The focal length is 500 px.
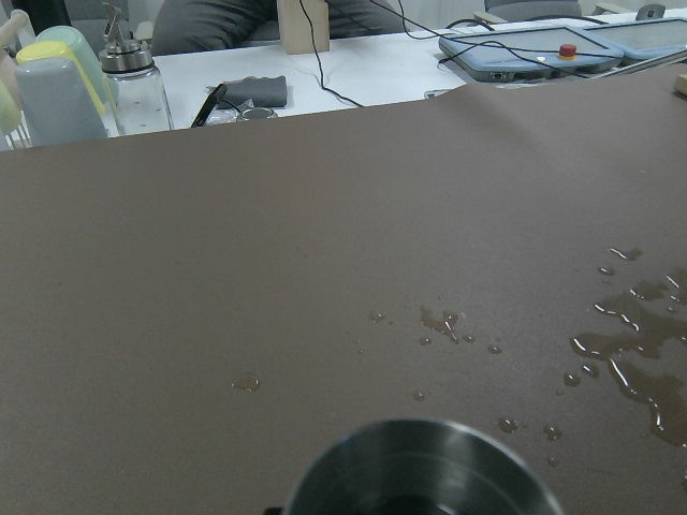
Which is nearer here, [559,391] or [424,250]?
[559,391]

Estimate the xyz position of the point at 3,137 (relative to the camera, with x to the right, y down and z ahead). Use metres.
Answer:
(-0.336, -0.121, 0.491)

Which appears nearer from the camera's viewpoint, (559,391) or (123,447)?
(123,447)

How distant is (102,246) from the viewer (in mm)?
341

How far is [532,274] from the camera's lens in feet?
1.02

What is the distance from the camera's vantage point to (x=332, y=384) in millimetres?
247

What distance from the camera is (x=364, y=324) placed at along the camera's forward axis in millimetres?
278

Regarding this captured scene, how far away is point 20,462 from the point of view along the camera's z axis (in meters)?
0.21

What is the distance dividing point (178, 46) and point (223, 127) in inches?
29.42

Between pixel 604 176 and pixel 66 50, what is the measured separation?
56.0 cm

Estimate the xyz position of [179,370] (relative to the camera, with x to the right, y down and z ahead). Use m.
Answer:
(-0.084, 0.056, 0.255)

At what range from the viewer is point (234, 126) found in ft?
1.64

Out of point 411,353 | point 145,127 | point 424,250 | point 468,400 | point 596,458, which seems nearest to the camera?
point 596,458

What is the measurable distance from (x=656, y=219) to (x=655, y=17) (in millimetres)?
1133

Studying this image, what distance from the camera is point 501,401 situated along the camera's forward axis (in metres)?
0.24

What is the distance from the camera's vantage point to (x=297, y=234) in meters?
0.35

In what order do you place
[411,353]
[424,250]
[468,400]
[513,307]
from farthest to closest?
[424,250] > [513,307] > [411,353] > [468,400]

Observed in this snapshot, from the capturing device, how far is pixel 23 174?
0.43m

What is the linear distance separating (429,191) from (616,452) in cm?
23.0

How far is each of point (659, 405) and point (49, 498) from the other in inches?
10.70

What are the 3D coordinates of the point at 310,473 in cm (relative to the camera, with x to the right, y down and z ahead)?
(-1.3, 8.4, 19.5)

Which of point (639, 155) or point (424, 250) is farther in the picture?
point (639, 155)

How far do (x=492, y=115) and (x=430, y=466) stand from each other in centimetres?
39.8
